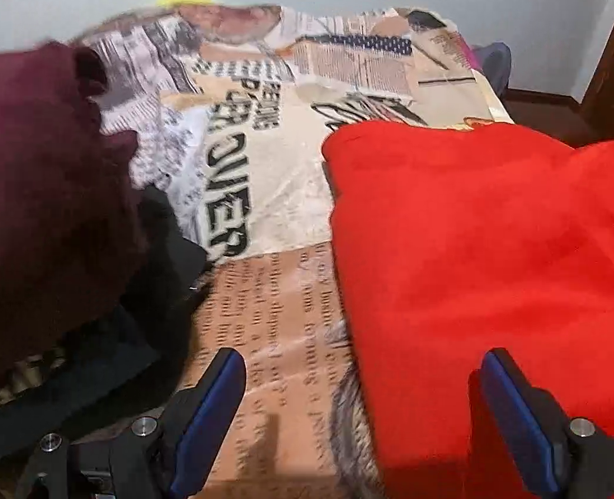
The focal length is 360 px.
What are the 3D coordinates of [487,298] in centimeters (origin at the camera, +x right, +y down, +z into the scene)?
(7.9, 2.1, 14.4)

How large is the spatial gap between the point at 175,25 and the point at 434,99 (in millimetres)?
431

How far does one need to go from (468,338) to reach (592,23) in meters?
2.249

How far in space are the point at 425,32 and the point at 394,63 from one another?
0.130 m

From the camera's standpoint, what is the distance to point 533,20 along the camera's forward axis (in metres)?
1.241

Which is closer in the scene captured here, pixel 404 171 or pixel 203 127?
pixel 404 171

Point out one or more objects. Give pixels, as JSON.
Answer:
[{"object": "maroon garment", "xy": [3, 232]}]

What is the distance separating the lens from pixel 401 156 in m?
0.214

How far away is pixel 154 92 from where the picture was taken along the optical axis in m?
0.391

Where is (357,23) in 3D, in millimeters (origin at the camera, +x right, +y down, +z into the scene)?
(72, -387, 527)

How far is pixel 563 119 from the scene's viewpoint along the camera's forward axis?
154.7 cm

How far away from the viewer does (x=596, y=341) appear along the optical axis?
114mm

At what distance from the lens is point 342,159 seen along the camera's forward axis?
0.760ft

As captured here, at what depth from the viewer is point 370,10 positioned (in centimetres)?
117.0

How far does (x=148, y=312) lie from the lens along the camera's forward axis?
0.202 m

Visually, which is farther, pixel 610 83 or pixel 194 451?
pixel 610 83

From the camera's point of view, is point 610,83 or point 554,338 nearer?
point 554,338

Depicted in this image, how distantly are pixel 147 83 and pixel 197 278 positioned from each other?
312mm
